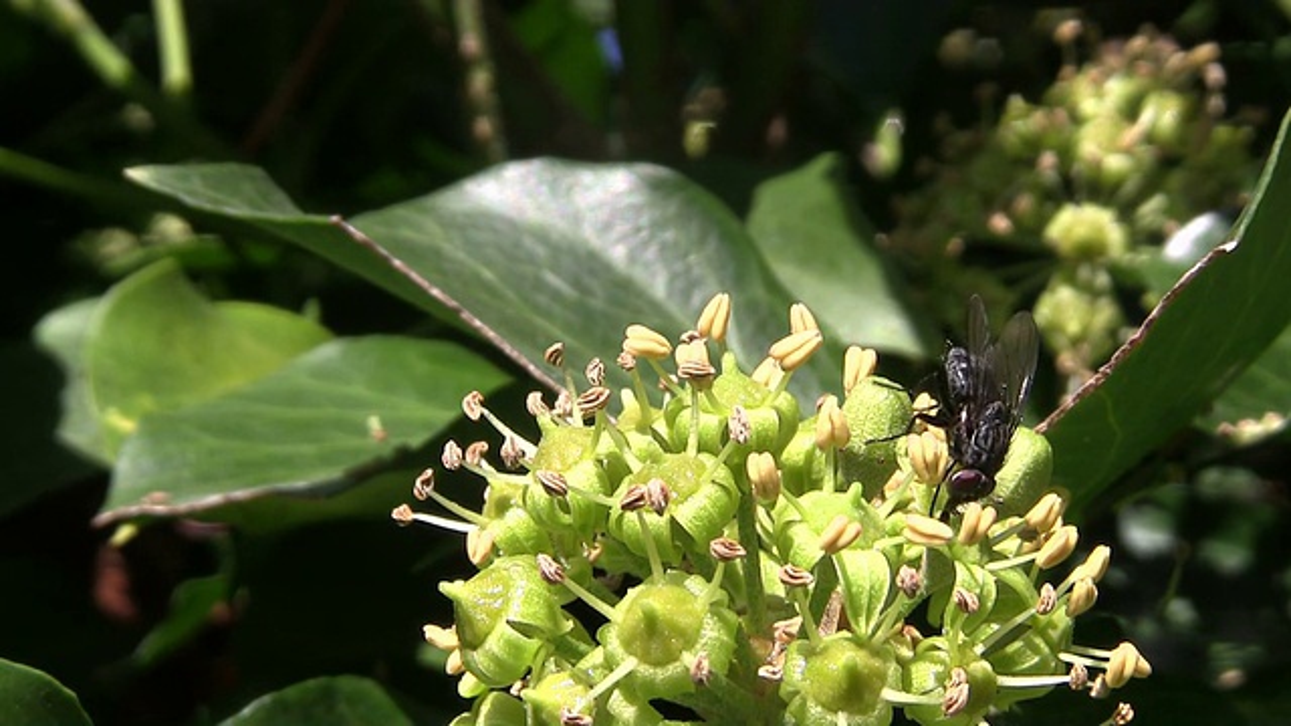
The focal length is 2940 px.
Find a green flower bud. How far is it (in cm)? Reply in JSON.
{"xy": [668, 634], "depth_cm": 11.2}
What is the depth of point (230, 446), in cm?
14.7
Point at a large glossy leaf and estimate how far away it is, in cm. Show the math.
Pixel: (539, 251)
Opposite edges: (128, 172), (787, 299)
Apparent size = √((787 - 128)² + (299 - 172)²) = 671 px
Real size ≈ 3.4 cm
Depth = focal length × real size / apparent size = 2940 × 3.4 / 671 = 14.9 cm
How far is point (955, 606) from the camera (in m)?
0.115
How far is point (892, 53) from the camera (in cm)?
15.8
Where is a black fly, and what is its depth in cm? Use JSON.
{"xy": [983, 402], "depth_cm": 12.5}
